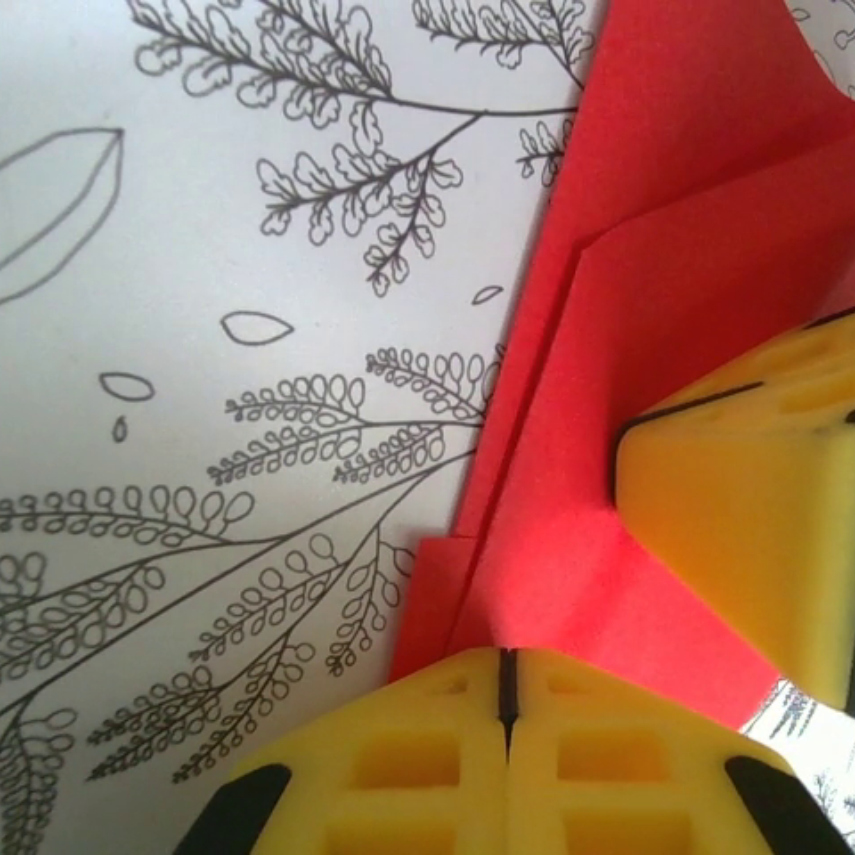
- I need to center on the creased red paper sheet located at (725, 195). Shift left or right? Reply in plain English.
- Going by the photo, right.
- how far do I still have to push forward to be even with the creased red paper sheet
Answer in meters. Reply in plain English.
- Estimated 0.045 m.
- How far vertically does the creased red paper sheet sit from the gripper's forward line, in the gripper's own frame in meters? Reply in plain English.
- Just 0.057 m up.
